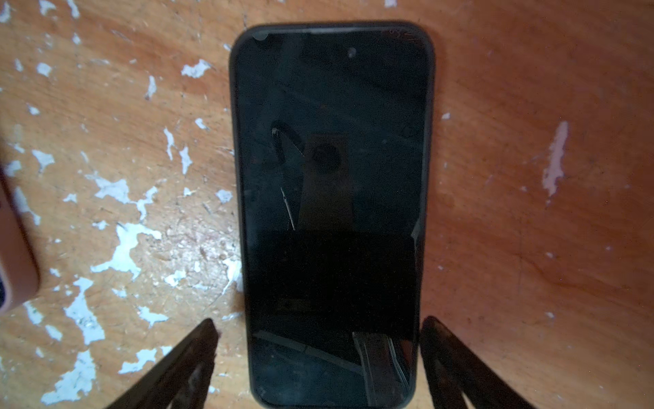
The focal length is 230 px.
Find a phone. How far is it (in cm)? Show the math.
Position in the image: (332, 87)
Opposite edges: (239, 215), (424, 215)
Size in pixels = 424 - 239 = 185 px
Real size ~ 7.8 cm
Distance from the camera = focal length * real size / size in pixels = 230 * 7.8 / 185 = 9.7 cm
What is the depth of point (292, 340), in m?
0.103
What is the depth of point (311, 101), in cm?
9.0
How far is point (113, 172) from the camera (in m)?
0.101
